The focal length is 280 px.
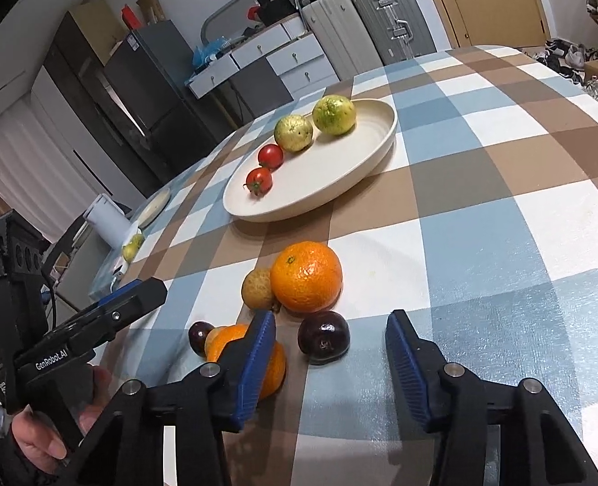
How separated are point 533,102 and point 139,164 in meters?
3.029

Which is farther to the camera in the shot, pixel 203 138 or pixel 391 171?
pixel 203 138

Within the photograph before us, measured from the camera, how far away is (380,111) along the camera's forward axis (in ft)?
0.856

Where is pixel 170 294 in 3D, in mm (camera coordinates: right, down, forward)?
(-143, 55, 278)

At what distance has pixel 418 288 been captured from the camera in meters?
0.135

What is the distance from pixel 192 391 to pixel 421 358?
7.3cm

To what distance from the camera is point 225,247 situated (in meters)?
0.274

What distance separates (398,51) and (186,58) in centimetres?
167.3

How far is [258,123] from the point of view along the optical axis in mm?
590

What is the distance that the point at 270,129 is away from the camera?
0.498 meters

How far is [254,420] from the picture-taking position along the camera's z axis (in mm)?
132

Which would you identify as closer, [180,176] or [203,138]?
[180,176]

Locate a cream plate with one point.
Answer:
(339,172)

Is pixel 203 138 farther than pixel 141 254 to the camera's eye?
Yes

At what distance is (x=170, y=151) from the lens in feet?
7.285

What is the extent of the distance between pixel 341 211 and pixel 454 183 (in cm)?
8.8

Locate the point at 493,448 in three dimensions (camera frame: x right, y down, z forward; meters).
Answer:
(0.072, 0.080, 0.064)

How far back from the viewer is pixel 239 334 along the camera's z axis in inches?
5.19
